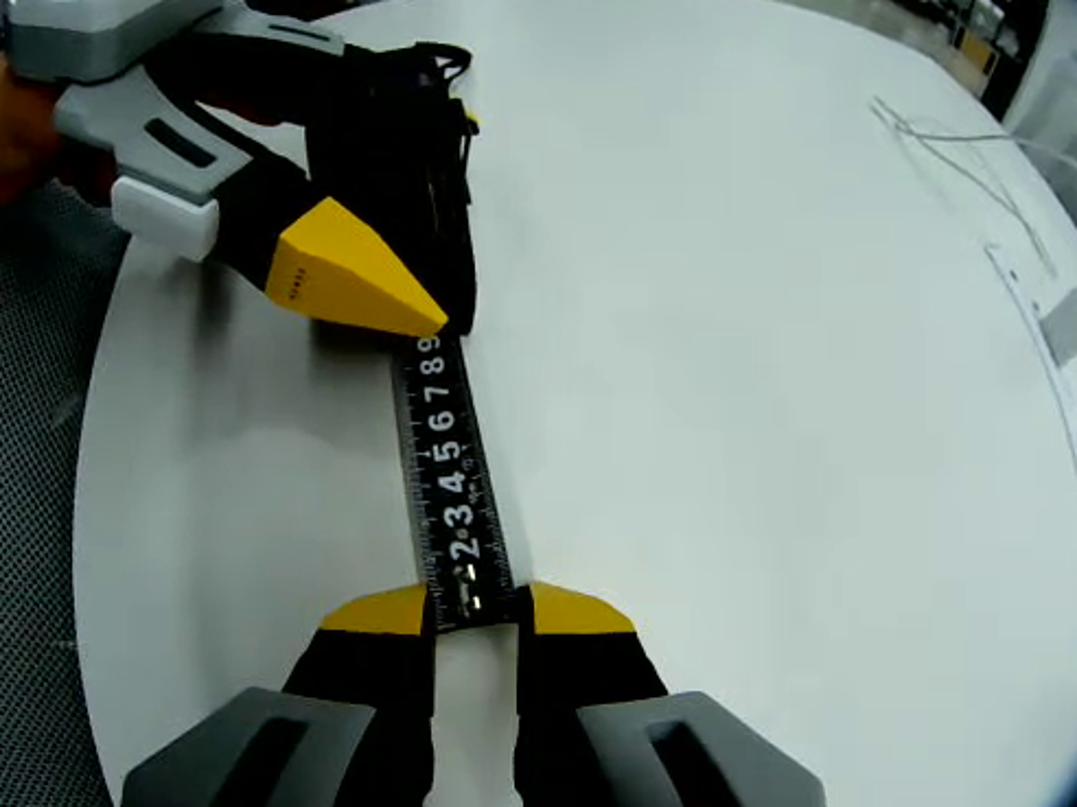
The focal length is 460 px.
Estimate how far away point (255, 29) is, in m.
0.14
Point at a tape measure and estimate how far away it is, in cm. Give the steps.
Position in the image: (460, 543)
Endpoints: (408, 493), (487, 475)
Size in the image = √((487 − 408)² + (493 − 475)²) = 81 px
Physical size ≈ 2.1 cm
Distance = focal length × physical size / size in the image = 460 × 2.1 / 81 = 11.9 cm
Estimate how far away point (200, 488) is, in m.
0.14
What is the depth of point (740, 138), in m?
0.21
